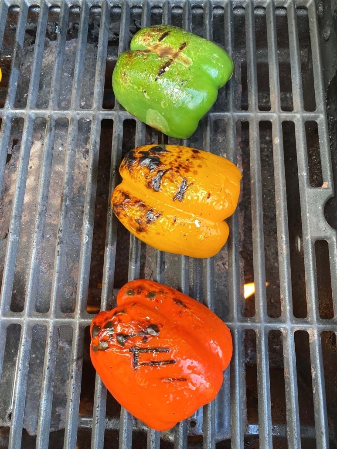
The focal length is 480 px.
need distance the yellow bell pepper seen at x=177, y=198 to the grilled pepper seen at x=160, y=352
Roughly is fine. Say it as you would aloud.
ninety-four millimetres
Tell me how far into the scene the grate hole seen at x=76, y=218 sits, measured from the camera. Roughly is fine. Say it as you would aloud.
three hundred eighty-one millimetres
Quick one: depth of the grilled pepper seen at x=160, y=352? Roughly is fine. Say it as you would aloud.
two hundred eighty-two millimetres
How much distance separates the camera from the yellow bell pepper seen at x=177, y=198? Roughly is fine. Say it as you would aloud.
two hundred ninety-nine millimetres
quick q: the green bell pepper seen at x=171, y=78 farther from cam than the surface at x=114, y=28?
nope
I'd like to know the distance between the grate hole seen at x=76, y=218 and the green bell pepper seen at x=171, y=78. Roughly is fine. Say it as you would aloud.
one hundred thirty-six millimetres
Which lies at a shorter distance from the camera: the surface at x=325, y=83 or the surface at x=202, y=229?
the surface at x=202, y=229
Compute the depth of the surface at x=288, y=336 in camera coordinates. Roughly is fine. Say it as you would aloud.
three hundred twenty-seven millimetres
